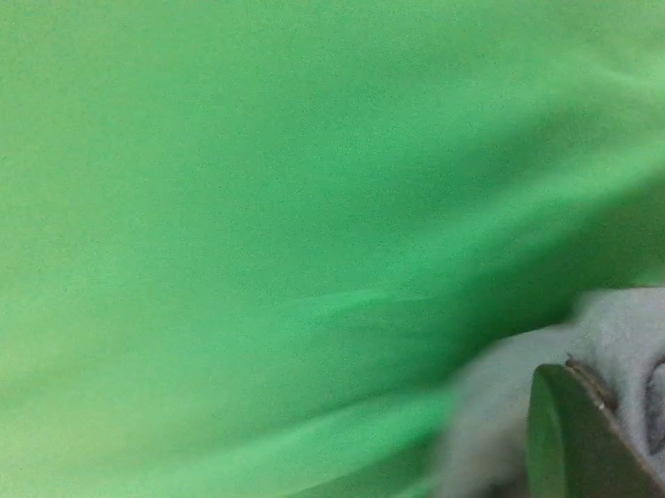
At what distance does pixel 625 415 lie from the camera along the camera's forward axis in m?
0.101

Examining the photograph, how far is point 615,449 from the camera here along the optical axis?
0.088 meters

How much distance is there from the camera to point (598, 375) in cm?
10.8

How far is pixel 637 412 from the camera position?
99 millimetres

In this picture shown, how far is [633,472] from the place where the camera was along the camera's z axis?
8.4cm
